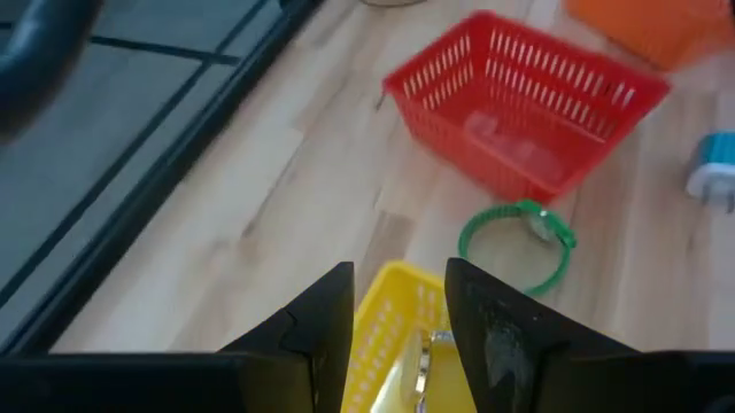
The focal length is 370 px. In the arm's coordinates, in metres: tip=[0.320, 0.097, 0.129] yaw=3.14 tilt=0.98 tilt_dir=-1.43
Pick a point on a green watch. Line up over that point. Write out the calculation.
Green watch: pixel (547, 225)
Where the gripper would land: (436, 370)
Gap right in the picture: about 0.075 m
Gap up in the picture: about 0.073 m
Picture right, in the arm's axes = (cos(yaw), sin(yaw)) = (cos(3.14), sin(3.14)) = (-1.000, 0.002)
Picture up, in the arm's axes = (-sin(yaw), cos(yaw)) = (-0.002, -1.000)
Move = gap right * picture right + gap up * picture up = 0.075 * (-1.000, 0.002) + 0.073 * (-0.002, -1.000) = (-0.075, -0.073) m
Target = tip + move = (0.320, 0.097) + (-0.075, -0.073) = (0.245, 0.024) m
Length of the move = sqrt((-0.075)^2 + (-0.073)^2) = 0.105 m
Already lined up (within 0.02 m)? 0.105 >= 0.02, so no
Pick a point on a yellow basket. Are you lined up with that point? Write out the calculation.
Yellow basket: pixel (402, 309)
Where the gripper would land: (436, 370)
Gap right in the picture: about -0.015 m
Gap up in the picture: about 0.029 m
Picture right, in the arm's axes = (cos(yaw), sin(yaw)) = (cos(3.14), sin(3.14)) = (-1.000, 0.002)
Picture up, in the arm's axes = (-sin(yaw), cos(yaw)) = (-0.002, -1.000)
Move = gap right * picture right + gap up * picture up = -0.015 * (-1.000, 0.002) + 0.029 * (-0.002, -1.000) = (0.015, -0.029) m
Target = tip + move = (0.320, 0.097) + (0.015, -0.029) = (0.335, 0.068) m
Length of the move = sqrt(0.015^2 + (-0.029)^2) = 0.033 m
Lined up (within 0.02 m)? 0.033 >= 0.02, so no
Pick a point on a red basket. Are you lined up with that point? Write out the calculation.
Red basket: pixel (521, 104)
Where the gripper would land: (436, 370)
Gap right in the picture: about 0.092 m
Gap up in the picture: about 0.200 m
Picture right, in the arm's axes = (cos(yaw), sin(yaw)) = (cos(3.14), sin(3.14)) = (-1.000, 0.002)
Picture up, in the arm's axes = (-sin(yaw), cos(yaw)) = (-0.002, -1.000)
Move = gap right * picture right + gap up * picture up = 0.092 * (-1.000, 0.002) + 0.200 * (-0.002, -1.000) = (-0.092, -0.200) m
Target = tip + move = (0.320, 0.097) + (-0.092, -0.200) = (0.228, -0.103) m
Length of the move = sqrt((-0.092)^2 + (-0.200)^2) = 0.220 m
Lined up (within 0.02 m)? 0.220 >= 0.02, so no
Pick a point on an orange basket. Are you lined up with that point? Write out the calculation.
Orange basket: pixel (674, 32)
Where the gripper would land: (436, 370)
Gap right in the picture: about 0.200 m
Gap up in the picture: about 0.215 m
Picture right, in the arm's axes = (cos(yaw), sin(yaw)) = (cos(3.14), sin(3.14)) = (-1.000, 0.002)
Picture up, in the arm's axes = (-sin(yaw), cos(yaw)) = (-0.002, -1.000)
Move = gap right * picture right + gap up * picture up = 0.200 * (-1.000, 0.002) + 0.215 * (-0.002, -1.000) = (-0.200, -0.215) m
Target = tip + move = (0.320, 0.097) + (-0.200, -0.215) = (0.120, -0.118) m
Length of the move = sqrt((-0.200)^2 + (-0.215)^2) = 0.294 m
Lined up (within 0.02 m)? 0.294 >= 0.02, so no
